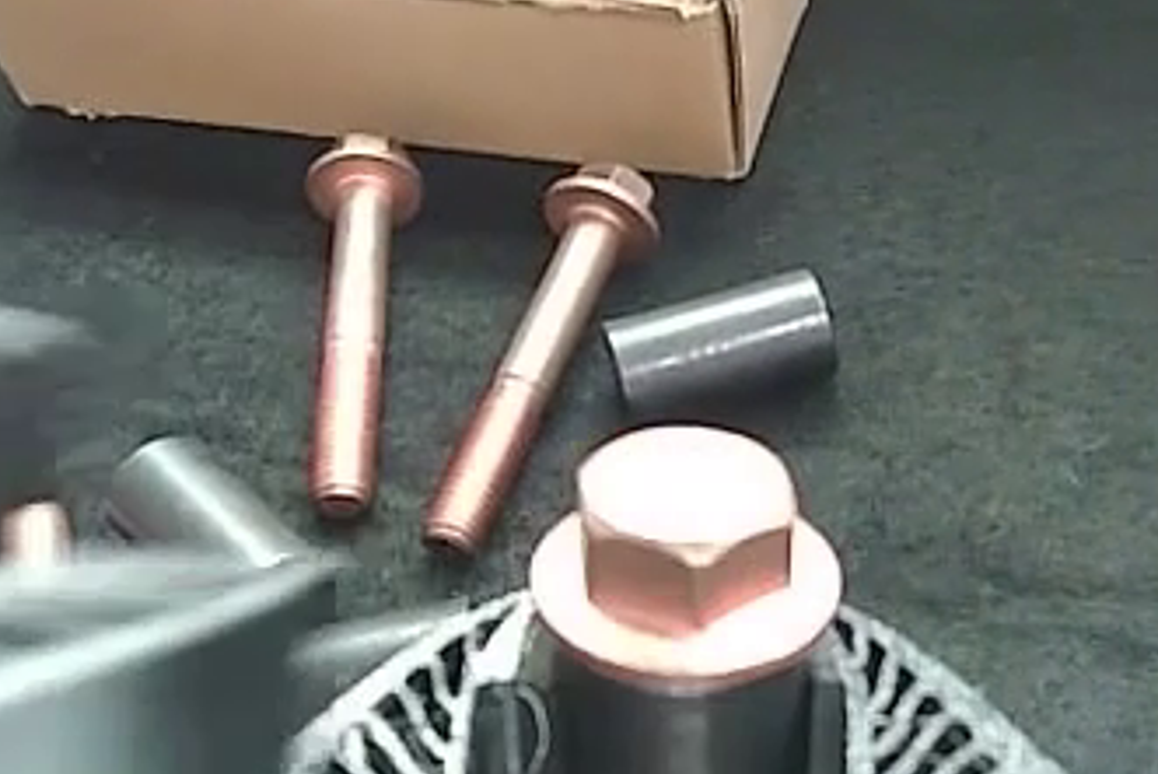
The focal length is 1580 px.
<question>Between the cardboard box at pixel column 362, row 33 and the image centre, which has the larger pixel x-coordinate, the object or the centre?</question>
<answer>the centre</answer>
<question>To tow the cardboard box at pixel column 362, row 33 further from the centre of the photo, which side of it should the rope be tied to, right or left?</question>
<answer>left</answer>
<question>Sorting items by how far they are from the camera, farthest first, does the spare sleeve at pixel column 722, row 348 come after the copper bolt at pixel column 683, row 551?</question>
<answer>no</answer>
